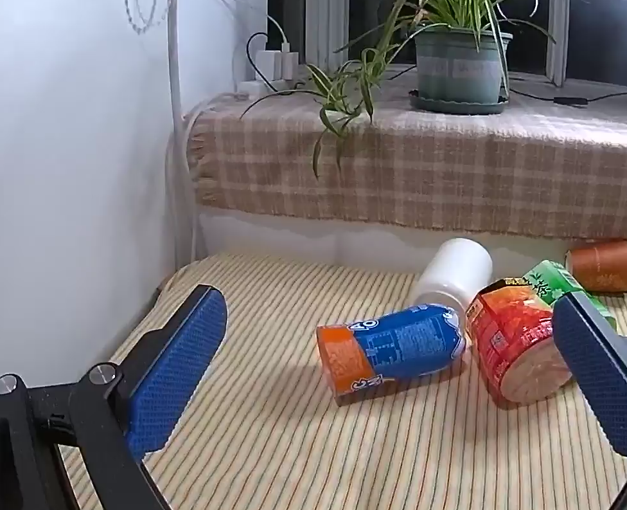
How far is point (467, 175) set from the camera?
429 millimetres

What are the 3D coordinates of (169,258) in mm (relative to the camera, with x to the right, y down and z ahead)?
(-215, 12, 564)

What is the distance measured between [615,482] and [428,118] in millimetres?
444

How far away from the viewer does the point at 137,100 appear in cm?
44.1

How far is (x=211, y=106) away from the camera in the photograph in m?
0.54

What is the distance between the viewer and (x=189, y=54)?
50.1 cm

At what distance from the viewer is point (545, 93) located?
76.7 centimetres

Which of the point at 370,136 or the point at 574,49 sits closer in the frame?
the point at 370,136

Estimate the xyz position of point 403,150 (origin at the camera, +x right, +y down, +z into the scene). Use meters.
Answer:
(0.103, -0.121, 0.439)

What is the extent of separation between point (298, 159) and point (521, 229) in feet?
0.96

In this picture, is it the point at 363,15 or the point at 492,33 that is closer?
the point at 492,33

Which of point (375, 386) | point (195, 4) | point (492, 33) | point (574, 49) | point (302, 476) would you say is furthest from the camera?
point (574, 49)

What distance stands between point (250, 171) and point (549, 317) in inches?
15.60

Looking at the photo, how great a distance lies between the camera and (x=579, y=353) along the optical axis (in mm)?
81

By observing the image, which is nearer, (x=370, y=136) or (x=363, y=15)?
(x=370, y=136)

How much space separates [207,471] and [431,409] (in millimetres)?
194

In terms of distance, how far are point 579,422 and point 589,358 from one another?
27.8cm

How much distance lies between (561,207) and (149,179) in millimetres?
530

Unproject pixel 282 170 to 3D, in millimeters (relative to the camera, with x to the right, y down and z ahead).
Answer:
(-40, -106, 500)

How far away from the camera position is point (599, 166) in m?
0.37

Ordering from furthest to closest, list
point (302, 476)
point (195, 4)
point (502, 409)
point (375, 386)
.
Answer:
point (195, 4) > point (375, 386) > point (502, 409) > point (302, 476)

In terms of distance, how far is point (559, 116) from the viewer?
0.46 m

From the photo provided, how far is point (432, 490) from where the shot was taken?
24.9 centimetres
